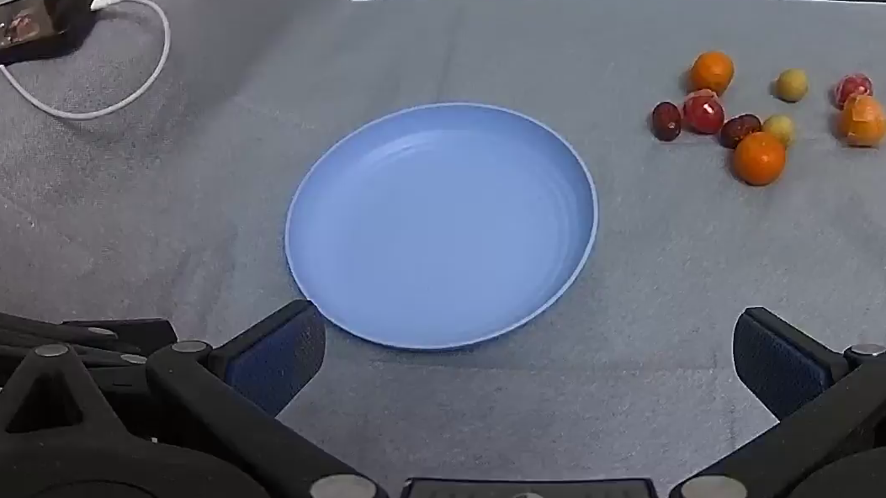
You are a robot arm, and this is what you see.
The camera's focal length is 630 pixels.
Query: Which one would be bigger if you held them side by side, the blue plate at <449, 221> or the orange fruit at <757, 161>? Return JSON.
Result: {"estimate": "blue plate"}
Query: Toward the blue plate at <449, 221>: must the dark red fruit at <664, 119> shift left or right in the frame? Return JSON.
Result: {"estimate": "left"}
Query: Ignoring left and right, is the blue plate at <449, 221> up or down from the dark red fruit at <664, 119> in the picture? Return JSON.
Result: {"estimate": "down"}
Query: Toward which side of the frame must the orange fruit at <757, 161> be moved to get to the blue plate at <449, 221>? Say left or right. Return JSON.
Result: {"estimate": "left"}
